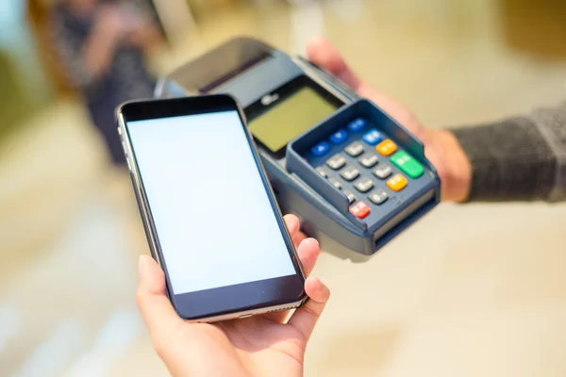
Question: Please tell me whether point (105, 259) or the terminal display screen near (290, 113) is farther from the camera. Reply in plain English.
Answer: I'd go with point (105, 259).

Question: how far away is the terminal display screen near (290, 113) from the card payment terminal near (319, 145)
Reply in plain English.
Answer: It's about 35 millimeters.

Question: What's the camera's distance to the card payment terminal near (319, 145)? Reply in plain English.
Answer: Roughly 600 millimeters from the viewpoint.

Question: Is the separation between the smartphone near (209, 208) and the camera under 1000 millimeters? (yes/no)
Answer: Yes.

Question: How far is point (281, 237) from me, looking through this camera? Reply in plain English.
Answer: Roughly 559 millimeters.

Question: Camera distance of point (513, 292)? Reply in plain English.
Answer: About 659 millimeters from the camera.

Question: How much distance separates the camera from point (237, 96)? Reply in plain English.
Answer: Its depth is about 622 millimeters.

